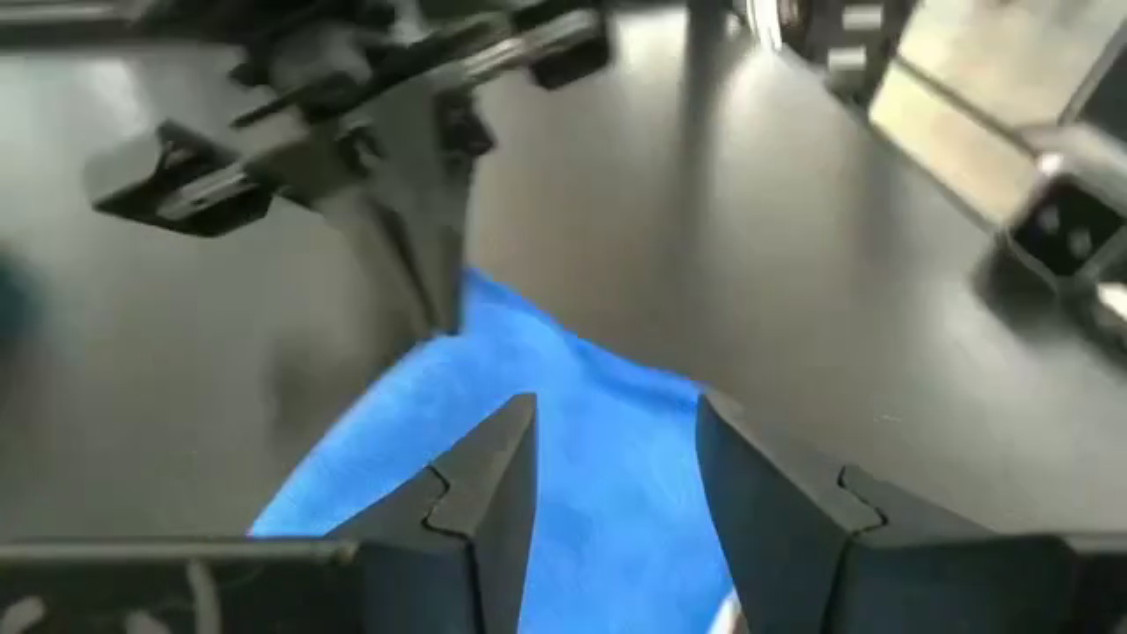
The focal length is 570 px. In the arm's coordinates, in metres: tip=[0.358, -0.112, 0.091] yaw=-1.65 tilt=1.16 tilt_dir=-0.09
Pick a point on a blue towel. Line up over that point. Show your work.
Blue towel: pixel (627, 571)
Where the gripper would land: (594, 602)
Offset right in the image ≈ 0.011 m
Offset up in the image ≈ 0.010 m
Image right, in the arm's axes = (cos(yaw), sin(yaw)) = (cos(-1.65), sin(-1.65)) = (-0.079, -0.997)
Image up, in the arm's axes = (-sin(yaw), cos(yaw)) = (0.997, -0.079)
Move = offset right × image right + offset up × image up = 0.011 × (-0.079, -0.997) + 0.010 × (0.997, -0.079) = (0.009, -0.012) m
New position = tip + move = (0.358, -0.112) + (0.009, -0.012) = (0.367, -0.124) m
Length of the move = √(0.009² + (-0.012)²) = 0.015 m
Lined up already (within 0.02 m)? 0.015 < 0.02, so yes
